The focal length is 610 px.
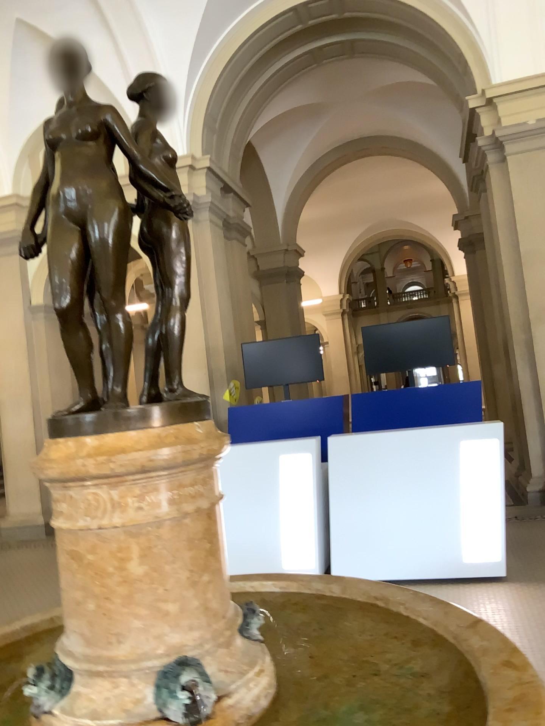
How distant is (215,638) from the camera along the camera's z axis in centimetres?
156

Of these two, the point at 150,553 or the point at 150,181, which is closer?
the point at 150,553

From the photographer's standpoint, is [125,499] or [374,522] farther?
[374,522]

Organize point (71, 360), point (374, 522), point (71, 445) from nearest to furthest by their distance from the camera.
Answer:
point (71, 445), point (71, 360), point (374, 522)

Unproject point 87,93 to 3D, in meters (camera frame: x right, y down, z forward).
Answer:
(-0.48, -0.69, 1.57)

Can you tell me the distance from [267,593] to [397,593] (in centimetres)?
55

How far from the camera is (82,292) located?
1534 millimetres

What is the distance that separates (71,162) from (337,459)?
3.61m

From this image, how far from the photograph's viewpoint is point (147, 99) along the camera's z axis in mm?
1779

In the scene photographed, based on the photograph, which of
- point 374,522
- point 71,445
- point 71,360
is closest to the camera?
point 71,445

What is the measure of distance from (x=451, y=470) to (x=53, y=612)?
124 inches

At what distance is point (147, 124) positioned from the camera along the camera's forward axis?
1.71 meters

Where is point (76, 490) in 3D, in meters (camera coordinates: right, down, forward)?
(-0.48, 0.32, 1.49)

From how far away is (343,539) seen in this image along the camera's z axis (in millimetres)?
4746

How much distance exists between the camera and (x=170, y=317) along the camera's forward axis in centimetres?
173

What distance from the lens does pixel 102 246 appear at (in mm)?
1513

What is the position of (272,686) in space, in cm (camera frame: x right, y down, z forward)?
(0, 87, 161)

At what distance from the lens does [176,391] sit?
5.58 feet

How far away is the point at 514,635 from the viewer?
3502 mm

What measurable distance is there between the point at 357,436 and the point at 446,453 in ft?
2.19

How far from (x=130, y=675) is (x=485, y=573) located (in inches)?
146

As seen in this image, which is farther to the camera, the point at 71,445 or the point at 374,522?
the point at 374,522

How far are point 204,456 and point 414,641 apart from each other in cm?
95
